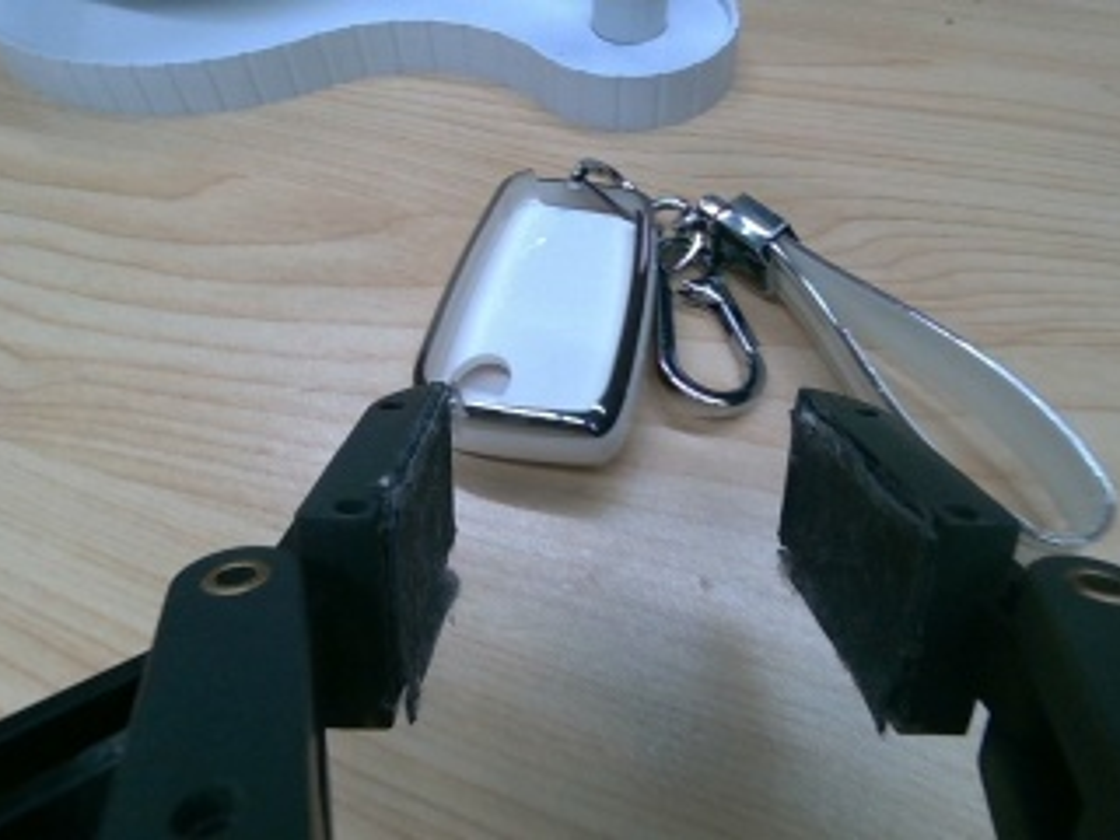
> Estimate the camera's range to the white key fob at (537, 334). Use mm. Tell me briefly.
Close to 145 millimetres.
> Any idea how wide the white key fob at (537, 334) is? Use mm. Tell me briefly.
I'd say 40 millimetres.
